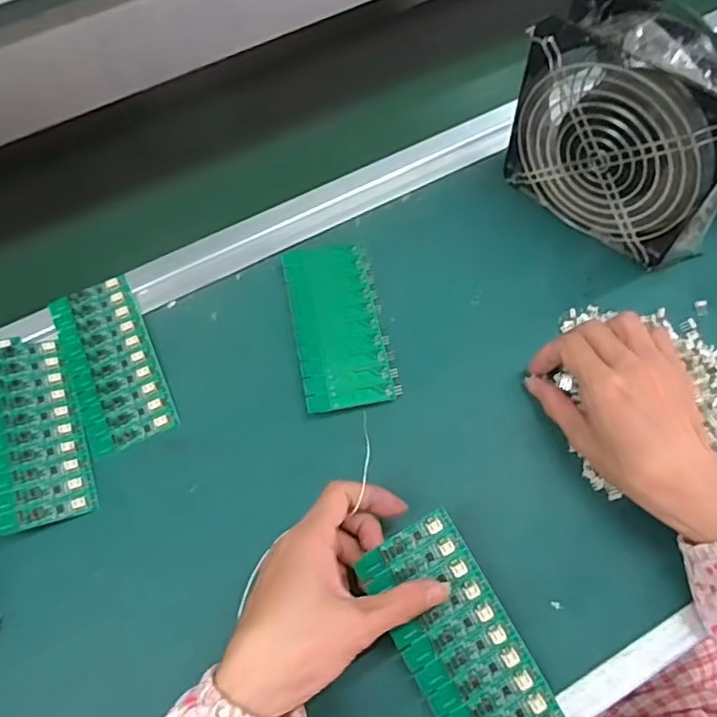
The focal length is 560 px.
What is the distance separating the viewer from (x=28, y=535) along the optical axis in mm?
370

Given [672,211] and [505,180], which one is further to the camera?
[505,180]

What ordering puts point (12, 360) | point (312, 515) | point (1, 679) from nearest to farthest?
point (312, 515) < point (1, 679) < point (12, 360)

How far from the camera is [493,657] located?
31.5 cm

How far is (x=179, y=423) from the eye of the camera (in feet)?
1.35

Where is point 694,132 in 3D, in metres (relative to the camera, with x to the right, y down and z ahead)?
(0.205, -0.137, 0.337)

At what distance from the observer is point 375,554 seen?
0.32m

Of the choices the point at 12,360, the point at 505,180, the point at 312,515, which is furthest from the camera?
the point at 505,180

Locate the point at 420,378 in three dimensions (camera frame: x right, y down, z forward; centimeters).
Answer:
(4.6, 1.5, 41.6)

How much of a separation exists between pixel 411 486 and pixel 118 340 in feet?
0.81

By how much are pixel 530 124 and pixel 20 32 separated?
1.799 ft

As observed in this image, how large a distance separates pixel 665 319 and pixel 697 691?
322 millimetres

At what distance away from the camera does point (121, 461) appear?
15.71 inches

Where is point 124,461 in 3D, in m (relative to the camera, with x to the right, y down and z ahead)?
(-0.164, 0.073, 0.399)

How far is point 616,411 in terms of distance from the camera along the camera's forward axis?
1.060ft

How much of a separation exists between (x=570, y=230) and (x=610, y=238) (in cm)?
3.2

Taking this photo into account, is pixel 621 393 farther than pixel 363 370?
No

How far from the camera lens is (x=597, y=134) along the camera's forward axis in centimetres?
38.4

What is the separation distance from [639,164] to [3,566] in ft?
1.62

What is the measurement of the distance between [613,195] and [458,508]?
0.25 metres

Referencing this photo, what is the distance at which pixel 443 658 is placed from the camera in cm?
31.4

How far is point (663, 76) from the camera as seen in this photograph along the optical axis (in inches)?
13.16
